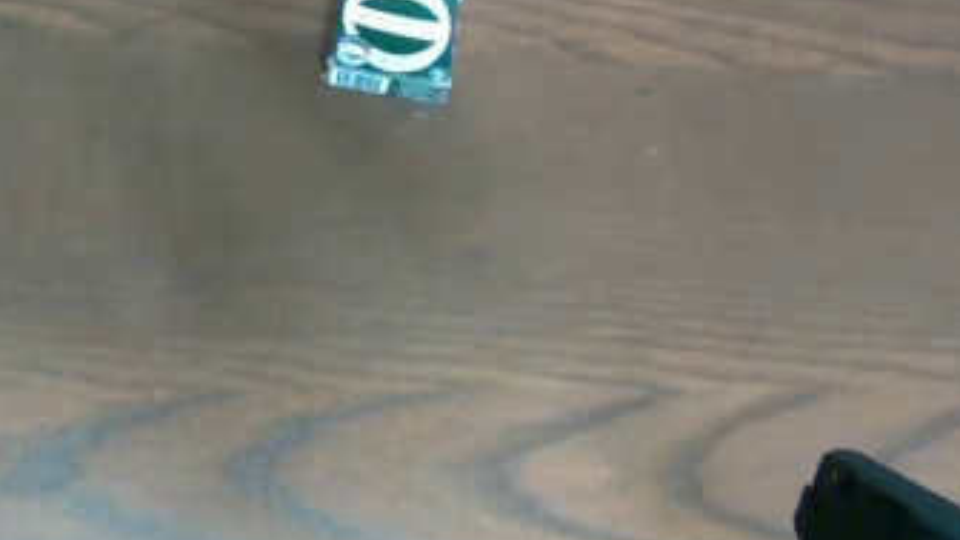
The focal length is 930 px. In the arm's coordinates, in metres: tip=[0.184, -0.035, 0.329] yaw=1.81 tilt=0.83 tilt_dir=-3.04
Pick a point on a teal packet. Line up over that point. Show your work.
Teal packet: pixel (390, 58)
Spot straight below the gripper: (224, 526)
Gap right in the picture ≈ 0.071 m
Gap up in the picture ≈ 0.225 m
Picture right, in the arm's axes = (cos(yaw), sin(yaw)) = (cos(1.81), sin(1.81)) = (-0.237, 0.972)
Picture up, in the arm's axes = (-sin(yaw), cos(yaw)) = (-0.972, -0.237)
Move = gap right × picture right + gap up × picture up = 0.071 × (-0.237, 0.972) + 0.225 × (-0.972, -0.237) = (-0.236, 0.016) m
Goal = tip + move = (0.184, -0.035) + (-0.236, 0.016) = (-0.052, -0.019) m
Length of the move = √((-0.236)² + 0.016²) = 0.237 m
Lined up to begin with (within 0.02 m)? 0.237 ≥ 0.02, so no
